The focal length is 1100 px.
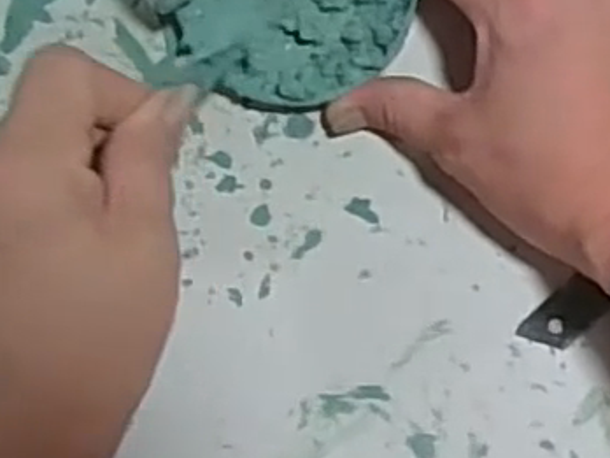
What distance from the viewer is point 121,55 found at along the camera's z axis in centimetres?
40.9

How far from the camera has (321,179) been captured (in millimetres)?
397

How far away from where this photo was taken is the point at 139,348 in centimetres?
32.6

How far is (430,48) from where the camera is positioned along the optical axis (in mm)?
393

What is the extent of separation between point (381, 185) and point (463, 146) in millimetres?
48

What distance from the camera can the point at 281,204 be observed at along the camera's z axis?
40.0 centimetres

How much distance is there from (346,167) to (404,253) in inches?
1.46

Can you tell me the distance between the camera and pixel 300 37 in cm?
38.9

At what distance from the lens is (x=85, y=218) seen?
301 millimetres

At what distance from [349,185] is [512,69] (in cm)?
8.6

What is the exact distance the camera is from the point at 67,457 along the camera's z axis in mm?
315

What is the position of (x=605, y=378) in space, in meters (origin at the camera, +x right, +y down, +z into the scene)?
(0.106, 0.052, 0.378)

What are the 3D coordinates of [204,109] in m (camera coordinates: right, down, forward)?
(-0.035, -0.043, 0.404)

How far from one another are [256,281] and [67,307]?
0.11m

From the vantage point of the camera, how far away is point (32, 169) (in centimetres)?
29.4

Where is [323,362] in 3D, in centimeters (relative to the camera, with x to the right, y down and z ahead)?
(0.7, 4.9, 40.0)
